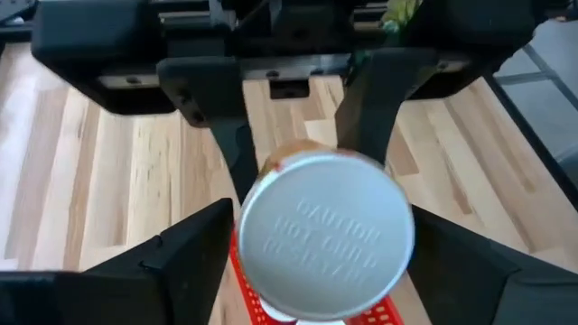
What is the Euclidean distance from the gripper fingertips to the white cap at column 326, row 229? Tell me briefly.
About 1.4 in straight-line.
